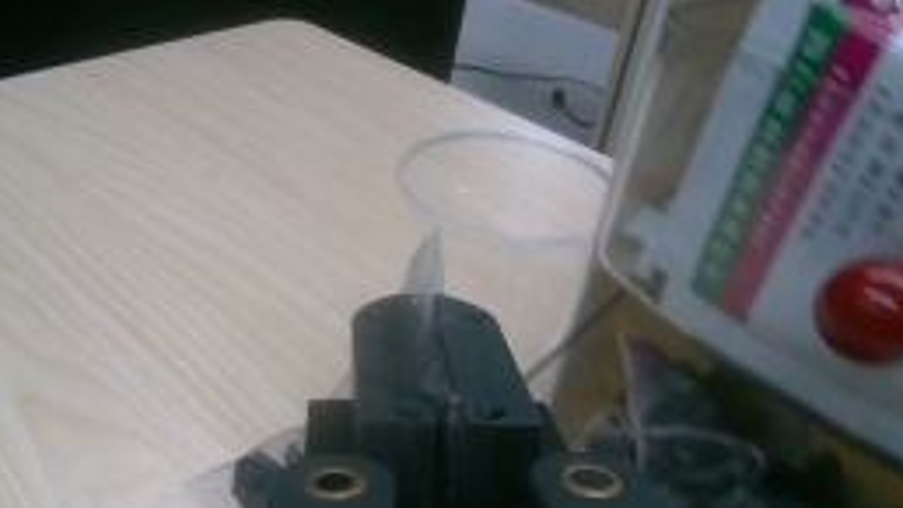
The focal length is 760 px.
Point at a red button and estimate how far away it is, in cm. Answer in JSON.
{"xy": [880, 303], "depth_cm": 11.7}
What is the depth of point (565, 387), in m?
0.20
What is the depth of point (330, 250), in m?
0.37
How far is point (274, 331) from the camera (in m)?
0.32
